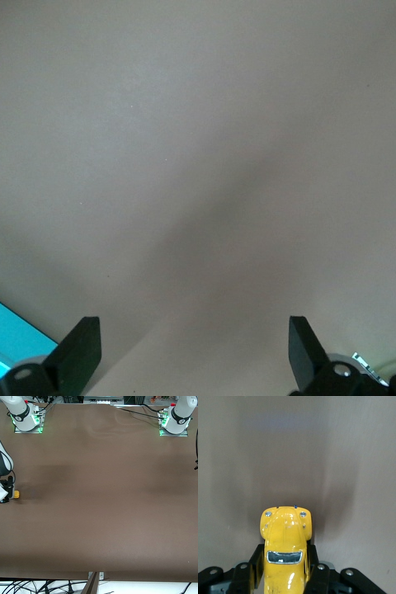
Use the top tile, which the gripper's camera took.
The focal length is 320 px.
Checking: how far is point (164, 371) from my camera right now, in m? 0.571 m.
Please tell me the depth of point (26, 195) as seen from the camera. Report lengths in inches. 19.2 in.
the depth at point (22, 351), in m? 0.472 m.
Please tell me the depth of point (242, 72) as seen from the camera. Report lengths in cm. 48.6 cm.
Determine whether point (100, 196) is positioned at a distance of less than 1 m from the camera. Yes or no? Yes.
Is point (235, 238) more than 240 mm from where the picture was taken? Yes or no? Yes.
